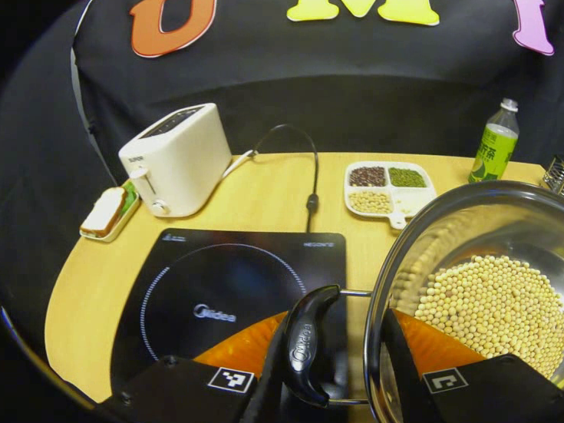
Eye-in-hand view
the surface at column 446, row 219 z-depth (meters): 0.149
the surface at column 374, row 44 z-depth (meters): 0.374
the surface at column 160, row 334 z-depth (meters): 0.207
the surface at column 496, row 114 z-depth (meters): 0.233
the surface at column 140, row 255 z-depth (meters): 0.369
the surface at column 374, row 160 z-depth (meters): 0.466
